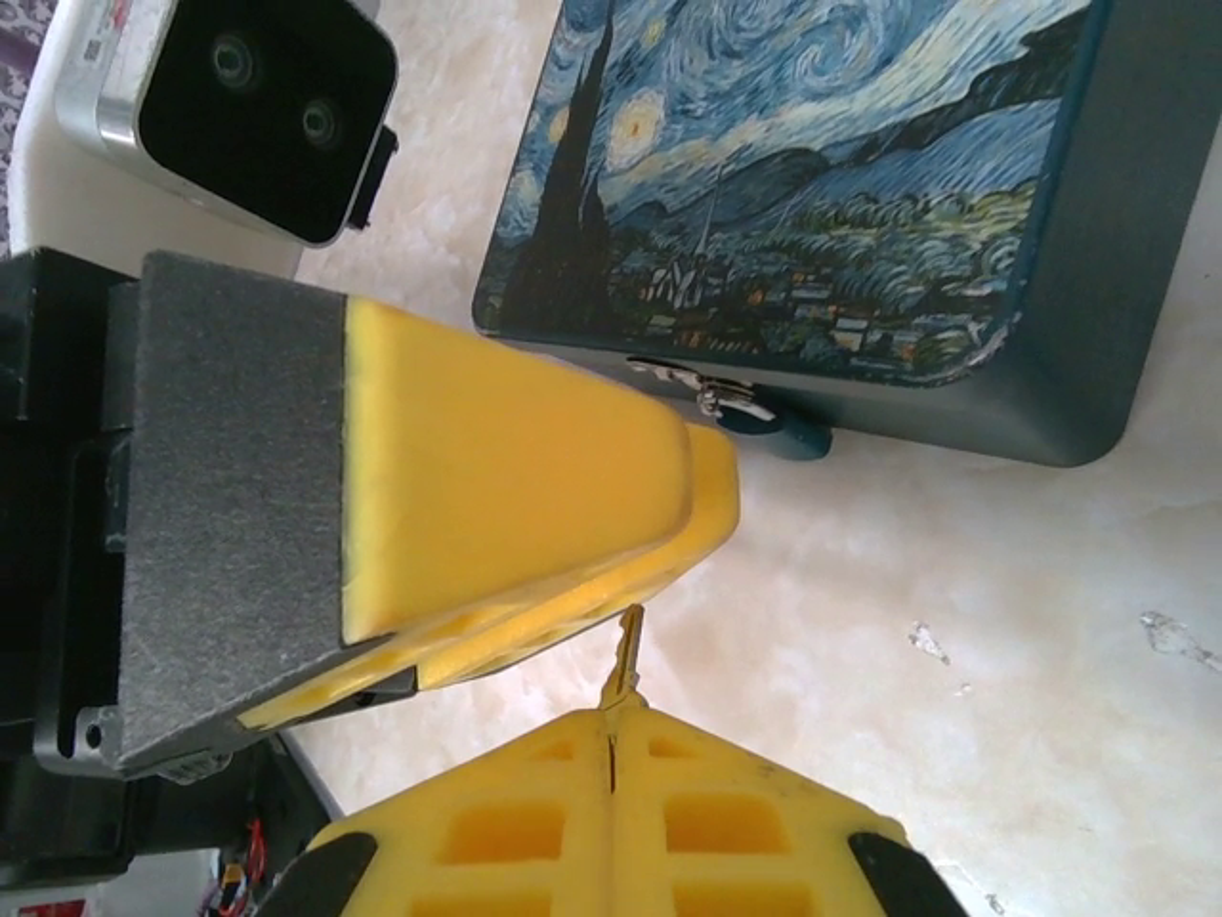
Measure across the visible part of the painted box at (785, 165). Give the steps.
True size ≈ 18.3 cm
Endpoints: (529, 116), (1178, 242)
Apparent size = √((1178 - 529)² + (242 - 116)²) = 661 px
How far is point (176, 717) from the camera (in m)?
0.074
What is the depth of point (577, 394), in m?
0.081
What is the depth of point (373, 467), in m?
0.072
